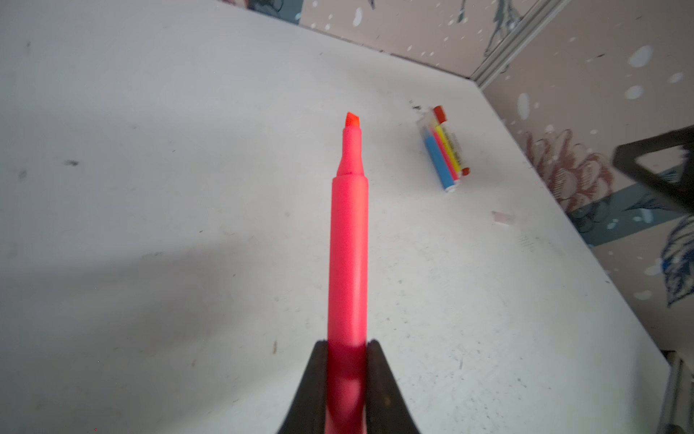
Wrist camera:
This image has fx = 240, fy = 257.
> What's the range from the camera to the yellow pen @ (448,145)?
16.6 inches.
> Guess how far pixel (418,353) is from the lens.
9.1 inches.
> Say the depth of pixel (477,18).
22.6 inches.
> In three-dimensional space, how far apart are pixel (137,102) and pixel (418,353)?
13.2 inches.
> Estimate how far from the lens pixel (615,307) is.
18.0 inches.
